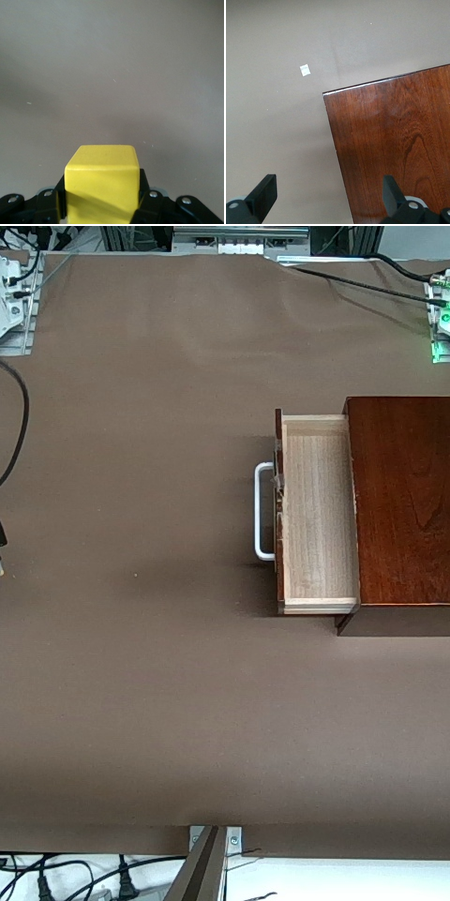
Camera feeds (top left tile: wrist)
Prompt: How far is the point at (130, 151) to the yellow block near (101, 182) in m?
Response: roughly 0.043 metres

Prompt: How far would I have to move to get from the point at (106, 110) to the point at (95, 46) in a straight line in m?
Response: Best guess: 0.136 metres.

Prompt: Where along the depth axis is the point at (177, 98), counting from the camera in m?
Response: About 0.383 metres.

